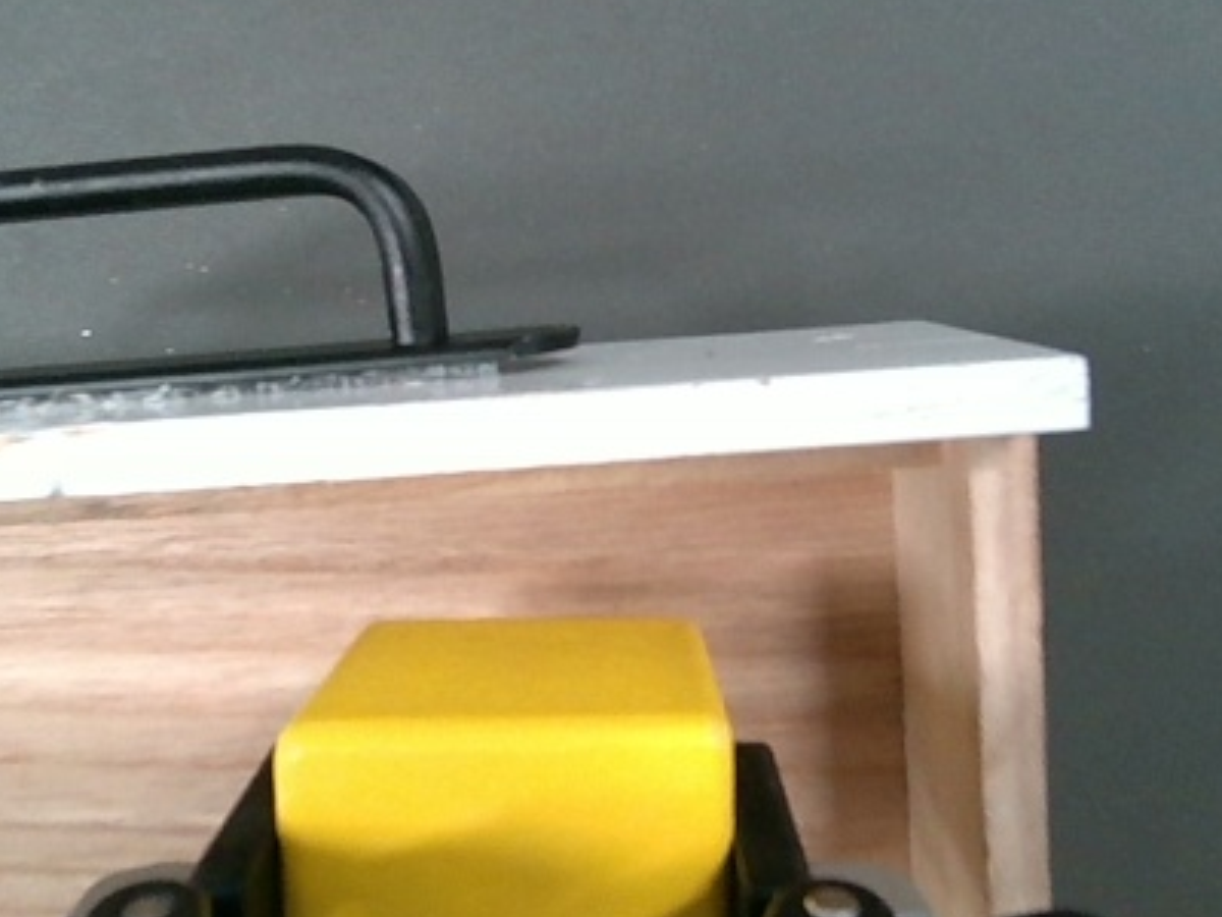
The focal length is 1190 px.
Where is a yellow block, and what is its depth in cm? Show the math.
Location: (508, 793)
Opposite edges: (285, 875), (722, 875)
Span in pixels = 722 - 285 = 437 px
Real span: about 4.6 cm
Distance from the camera = focal length * real span / span in pixels = 1190 * 4.6 / 437 = 12.5 cm
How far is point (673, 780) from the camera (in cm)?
12.4
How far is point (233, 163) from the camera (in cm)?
17.2
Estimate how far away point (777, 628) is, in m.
0.20
